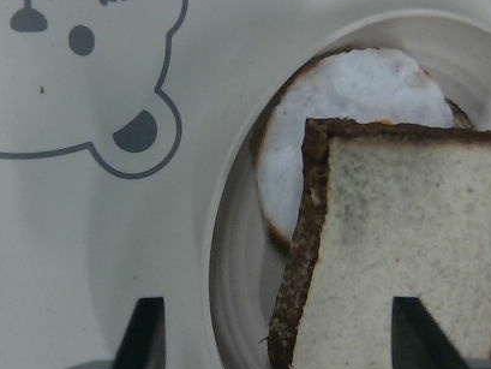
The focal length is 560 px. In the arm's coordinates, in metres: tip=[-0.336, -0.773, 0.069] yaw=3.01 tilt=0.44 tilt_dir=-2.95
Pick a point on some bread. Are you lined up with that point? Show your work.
Bread: pixel (414, 210)
Going straight down, the gripper lands at: (200, 276)
Error right in the picture ≈ 0.065 m
Error up in the picture ≈ 0.027 m
Picture right, in the arm's axes = (cos(yaw), sin(yaw)) = (cos(3.01), sin(3.01)) = (-0.991, 0.131)
Picture up, in the arm's axes = (-sin(yaw), cos(yaw)) = (-0.131, -0.991)
Move = error right × picture right + error up × picture up = 0.065 × (-0.991, 0.131) + 0.027 × (-0.131, -0.991) = (-0.068, -0.018) m
Target = tip + move = (-0.336, -0.773) + (-0.068, -0.018) = (-0.404, -0.791) m
Distance to move = √((-0.068)² + (-0.018)²) = 0.070 m
Lined up (within 0.02 m)? 0.070 ≥ 0.02, so no
